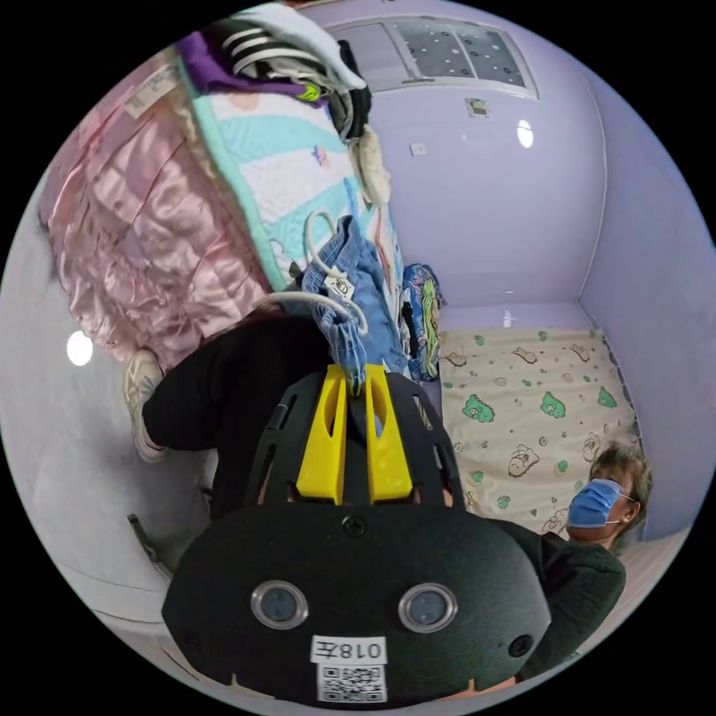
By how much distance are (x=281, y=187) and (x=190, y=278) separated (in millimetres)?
200

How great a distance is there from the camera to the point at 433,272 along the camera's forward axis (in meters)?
2.411

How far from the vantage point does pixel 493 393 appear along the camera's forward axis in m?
1.814

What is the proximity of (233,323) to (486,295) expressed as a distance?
122.23 inches

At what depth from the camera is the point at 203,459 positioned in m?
0.729

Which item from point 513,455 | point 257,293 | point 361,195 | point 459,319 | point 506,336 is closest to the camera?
point 257,293

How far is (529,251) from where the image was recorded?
1.851 meters

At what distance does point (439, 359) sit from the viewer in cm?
224.7

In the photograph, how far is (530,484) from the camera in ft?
4.182

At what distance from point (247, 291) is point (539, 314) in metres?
3.398

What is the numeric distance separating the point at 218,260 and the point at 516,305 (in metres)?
3.404

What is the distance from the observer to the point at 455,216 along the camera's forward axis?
1781mm

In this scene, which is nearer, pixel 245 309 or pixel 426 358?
pixel 245 309

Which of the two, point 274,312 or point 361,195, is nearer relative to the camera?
point 274,312

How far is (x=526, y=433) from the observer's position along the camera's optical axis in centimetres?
151.3

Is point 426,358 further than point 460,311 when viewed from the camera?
No

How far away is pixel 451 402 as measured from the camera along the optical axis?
74.76 inches

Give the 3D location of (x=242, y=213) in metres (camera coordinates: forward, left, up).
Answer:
(0.201, 0.152, 0.193)

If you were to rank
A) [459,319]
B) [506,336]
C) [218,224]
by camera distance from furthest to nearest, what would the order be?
[459,319] > [506,336] > [218,224]

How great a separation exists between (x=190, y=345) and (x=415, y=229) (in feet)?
7.805

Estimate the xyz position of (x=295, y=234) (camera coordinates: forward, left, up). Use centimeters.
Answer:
(29.0, 10.5, 21.0)

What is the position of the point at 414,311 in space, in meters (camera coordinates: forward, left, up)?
(1.886, -0.501, 0.503)

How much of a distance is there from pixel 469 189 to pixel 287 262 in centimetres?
235.0
